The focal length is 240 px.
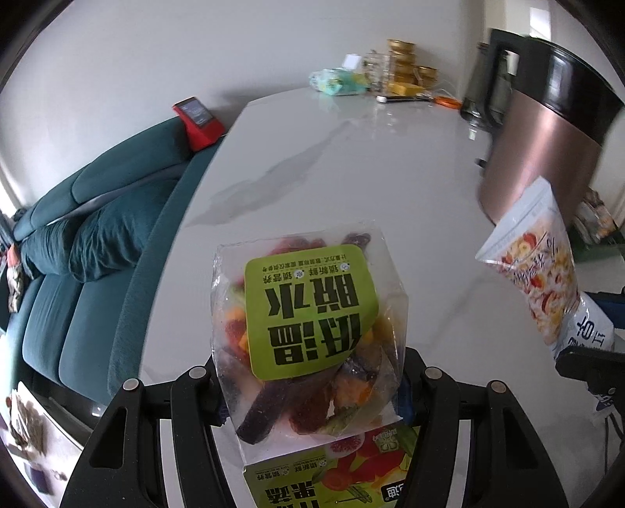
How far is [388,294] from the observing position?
0.070 metres

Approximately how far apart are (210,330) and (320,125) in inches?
16.21

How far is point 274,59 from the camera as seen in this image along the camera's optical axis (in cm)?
62.6

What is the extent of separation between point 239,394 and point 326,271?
0.046 meters

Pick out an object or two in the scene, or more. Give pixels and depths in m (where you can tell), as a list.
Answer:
- teal sofa (90, 235)
- wipes pack (340, 83): 0.513 m
- white table (352, 164): 0.313 m
- green label (309, 324): 0.064 m

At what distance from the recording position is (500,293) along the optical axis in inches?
6.93

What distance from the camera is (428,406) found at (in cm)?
6.1

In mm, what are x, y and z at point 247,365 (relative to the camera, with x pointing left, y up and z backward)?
(18, -29, -61)

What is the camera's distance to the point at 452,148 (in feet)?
1.129

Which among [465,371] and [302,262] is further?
[465,371]

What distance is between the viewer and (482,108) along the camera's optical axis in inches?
8.38

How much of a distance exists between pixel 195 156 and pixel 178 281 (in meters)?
0.638

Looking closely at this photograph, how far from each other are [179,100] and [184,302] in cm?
96.4

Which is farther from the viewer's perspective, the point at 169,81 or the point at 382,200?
the point at 169,81

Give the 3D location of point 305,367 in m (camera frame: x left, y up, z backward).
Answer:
(0.002, -0.028, -0.060)

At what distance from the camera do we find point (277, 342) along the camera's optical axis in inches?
2.44

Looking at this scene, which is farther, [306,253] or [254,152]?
[254,152]

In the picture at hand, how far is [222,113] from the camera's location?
0.782 m
